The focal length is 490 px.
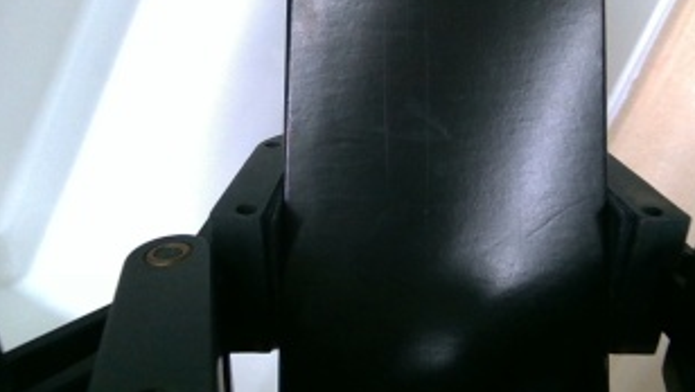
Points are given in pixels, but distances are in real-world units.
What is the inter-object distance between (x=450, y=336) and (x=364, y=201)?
27 millimetres

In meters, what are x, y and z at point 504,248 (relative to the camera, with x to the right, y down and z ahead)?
(0.026, 0.009, 0.081)

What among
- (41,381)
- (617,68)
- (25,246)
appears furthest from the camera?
(25,246)

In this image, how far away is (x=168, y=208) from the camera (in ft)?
0.68

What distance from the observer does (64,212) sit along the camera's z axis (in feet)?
0.71

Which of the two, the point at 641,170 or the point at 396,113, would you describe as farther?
the point at 641,170

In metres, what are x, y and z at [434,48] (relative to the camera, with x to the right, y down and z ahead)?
(0.015, -0.025, 0.081)

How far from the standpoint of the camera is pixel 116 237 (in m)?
0.21

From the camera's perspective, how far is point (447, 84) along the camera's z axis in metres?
0.08

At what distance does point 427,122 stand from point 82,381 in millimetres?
63

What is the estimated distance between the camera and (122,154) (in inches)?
8.27

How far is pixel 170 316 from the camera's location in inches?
2.54

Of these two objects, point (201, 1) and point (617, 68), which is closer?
point (617, 68)

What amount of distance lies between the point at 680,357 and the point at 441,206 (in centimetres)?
4.3

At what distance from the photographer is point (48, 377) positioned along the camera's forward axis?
0.232 ft

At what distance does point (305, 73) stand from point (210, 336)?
45 mm

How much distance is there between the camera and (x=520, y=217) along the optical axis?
80mm

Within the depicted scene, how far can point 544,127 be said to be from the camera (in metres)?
0.08

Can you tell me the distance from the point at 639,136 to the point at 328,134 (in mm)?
135

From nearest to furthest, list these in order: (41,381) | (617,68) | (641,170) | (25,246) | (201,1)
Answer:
(41,381), (617,68), (641,170), (201,1), (25,246)

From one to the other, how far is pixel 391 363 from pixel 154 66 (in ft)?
0.55

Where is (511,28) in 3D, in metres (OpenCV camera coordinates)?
(0.028, -0.029, 0.080)
